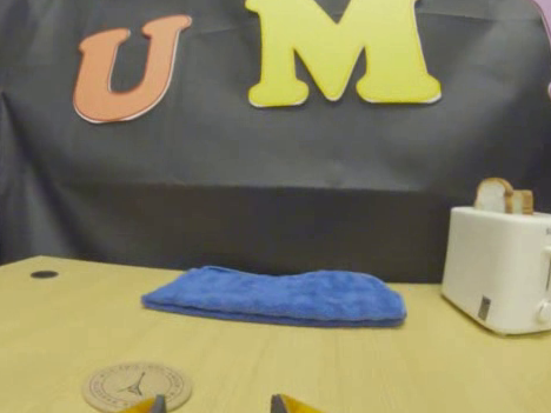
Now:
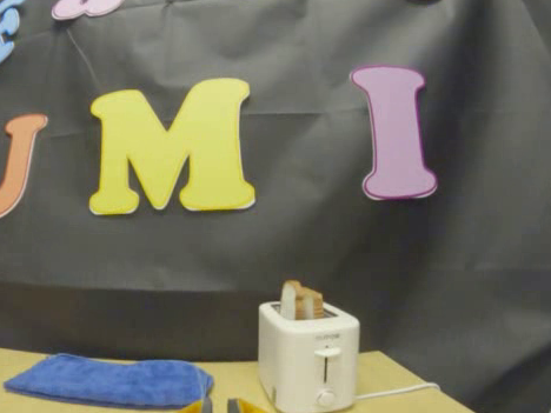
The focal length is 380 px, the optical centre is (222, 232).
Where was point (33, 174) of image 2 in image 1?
[178, 71]
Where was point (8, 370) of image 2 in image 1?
[144, 285]
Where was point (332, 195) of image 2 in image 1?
[521, 96]
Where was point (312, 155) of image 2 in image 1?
[494, 58]
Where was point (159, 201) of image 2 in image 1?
[333, 92]
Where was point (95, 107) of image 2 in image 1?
[251, 2]
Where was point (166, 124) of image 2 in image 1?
[335, 17]
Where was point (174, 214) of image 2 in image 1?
[350, 107]
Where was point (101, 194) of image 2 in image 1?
[264, 86]
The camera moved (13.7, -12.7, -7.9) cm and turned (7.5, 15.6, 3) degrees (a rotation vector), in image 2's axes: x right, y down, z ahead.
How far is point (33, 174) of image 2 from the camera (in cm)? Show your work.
In image 1: (178, 71)
Lens distortion: too large to triangulate
Depth ≈ 80.7 cm
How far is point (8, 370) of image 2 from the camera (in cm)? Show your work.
In image 1: (144, 285)
Lens distortion: too large to triangulate
Depth ≈ 64.2 cm
